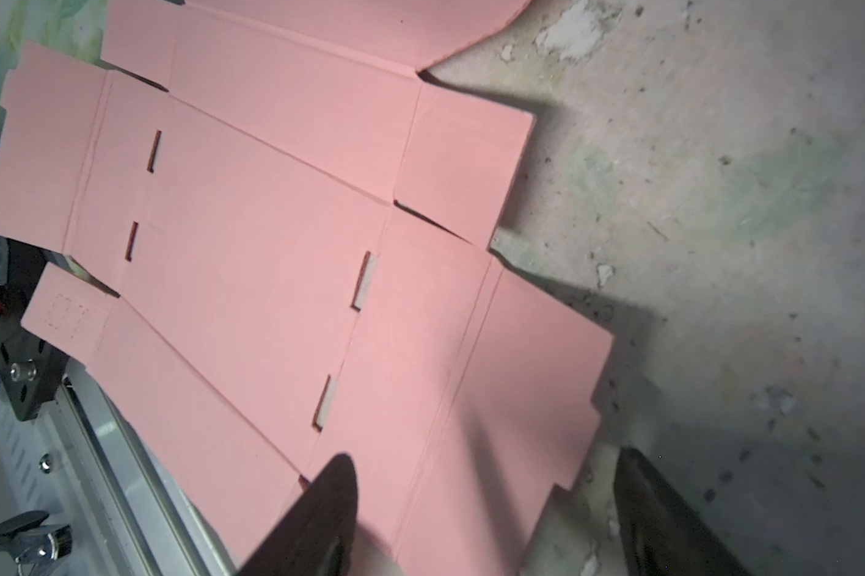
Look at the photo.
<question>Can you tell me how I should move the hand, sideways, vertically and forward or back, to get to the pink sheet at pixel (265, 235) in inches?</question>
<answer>3.2 inches to the left / 0.6 inches up / 3.3 inches forward</answer>
